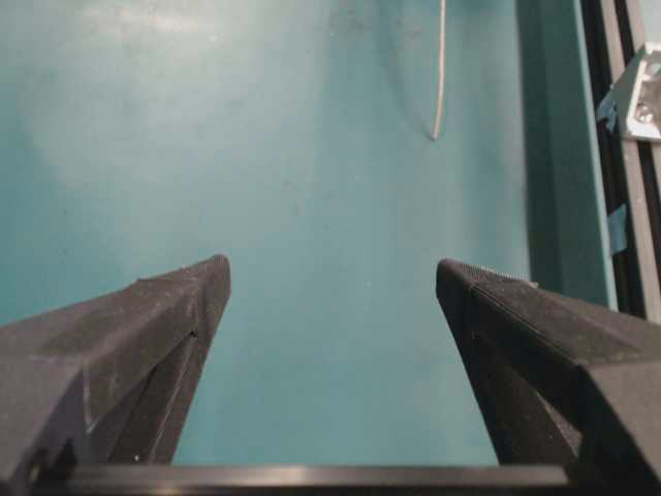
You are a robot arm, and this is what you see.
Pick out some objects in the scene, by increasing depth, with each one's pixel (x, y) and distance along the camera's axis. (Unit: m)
1. blue tape piece: [617, 221], 0.261 m
2. silver metal bracket: [633, 102], 0.265 m

